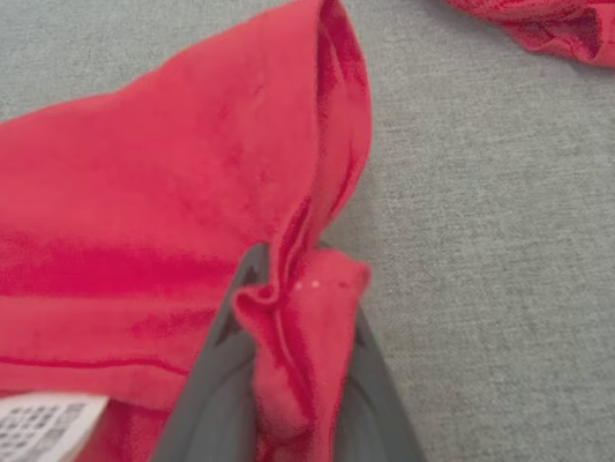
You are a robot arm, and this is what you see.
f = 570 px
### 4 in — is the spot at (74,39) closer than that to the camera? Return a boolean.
false

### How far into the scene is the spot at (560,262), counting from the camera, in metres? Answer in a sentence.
From the viewpoint of this photo, the spot at (560,262) is 0.14 m away.

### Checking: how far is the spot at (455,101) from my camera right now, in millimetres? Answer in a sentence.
The estimated depth of the spot at (455,101) from the camera is 179 mm.

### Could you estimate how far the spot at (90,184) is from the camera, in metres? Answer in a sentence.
In this image, the depth of the spot at (90,184) is roughly 0.15 m.

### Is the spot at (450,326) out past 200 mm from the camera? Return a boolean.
false

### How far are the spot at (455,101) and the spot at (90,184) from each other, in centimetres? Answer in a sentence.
The estimated distance from the spot at (90,184) to the spot at (455,101) is 11 cm.

